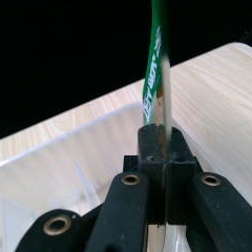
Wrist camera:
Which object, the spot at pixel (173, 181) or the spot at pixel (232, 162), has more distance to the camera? The spot at pixel (232, 162), it's more distant.
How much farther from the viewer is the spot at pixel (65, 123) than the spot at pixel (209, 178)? About 29.6 centimetres further away.
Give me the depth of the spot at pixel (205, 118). About 31.7 centimetres.
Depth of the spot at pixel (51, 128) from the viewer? Depth: 36.6 centimetres.
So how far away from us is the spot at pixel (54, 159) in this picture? I'd say 22.5 centimetres.
